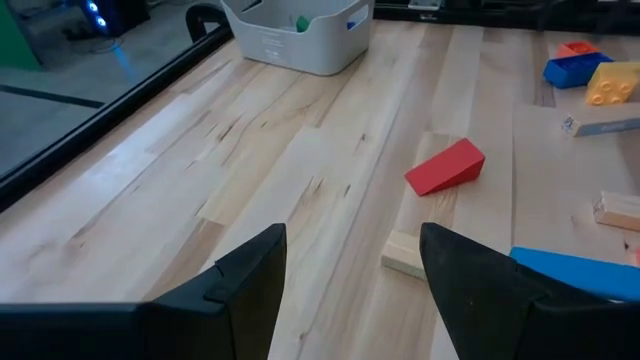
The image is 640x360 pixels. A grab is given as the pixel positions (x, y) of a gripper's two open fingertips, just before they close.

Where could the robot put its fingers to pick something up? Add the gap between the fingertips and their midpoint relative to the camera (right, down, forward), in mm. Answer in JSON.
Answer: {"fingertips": [[368, 248], [431, 262]], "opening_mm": 46, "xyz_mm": [57, 54, 242]}

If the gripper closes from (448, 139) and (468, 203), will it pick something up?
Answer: Yes

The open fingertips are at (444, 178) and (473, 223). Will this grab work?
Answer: No

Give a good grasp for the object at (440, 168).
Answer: [[428, 154], [461, 191]]

